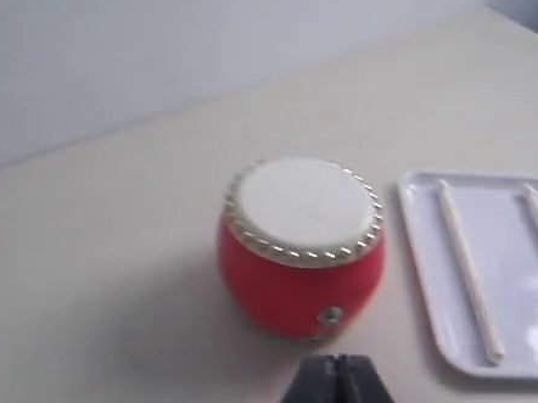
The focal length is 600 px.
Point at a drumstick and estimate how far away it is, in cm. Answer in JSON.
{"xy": [493, 348], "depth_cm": 51.3}
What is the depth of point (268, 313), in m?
0.46
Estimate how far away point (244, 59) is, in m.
0.72
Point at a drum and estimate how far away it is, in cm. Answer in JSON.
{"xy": [298, 236], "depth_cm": 42.9}
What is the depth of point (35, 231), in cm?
54.6
